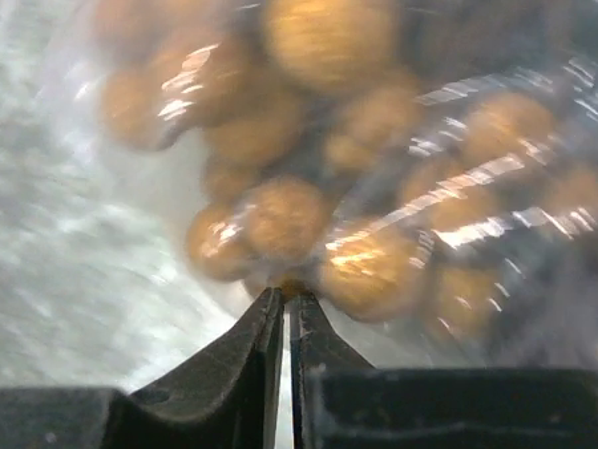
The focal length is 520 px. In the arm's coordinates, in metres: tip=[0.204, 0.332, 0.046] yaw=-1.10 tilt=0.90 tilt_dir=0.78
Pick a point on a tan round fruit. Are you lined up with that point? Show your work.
Tan round fruit: pixel (331, 16)
Where the gripper would land if lowered straight down: (333, 283)
Error right in the picture ≈ 0.011 m
Error up in the picture ≈ 0.076 m
Picture right, in the arm's axes = (cos(yaw), sin(yaw)) = (cos(-1.10), sin(-1.10)) = (0.454, -0.891)
Picture up, in the arm's axes = (-sin(yaw), cos(yaw)) = (0.891, 0.454)
Move = error right × picture right + error up × picture up = 0.011 × (0.454, -0.891) + 0.076 × (0.891, 0.454) = (0.073, 0.025) m
Target = tip + move = (0.204, 0.332) + (0.073, 0.025) = (0.277, 0.357) m
Distance to move = √(0.073² + 0.025²) = 0.077 m
Lined up (within 0.02 m)? 0.077 ≥ 0.02, so no
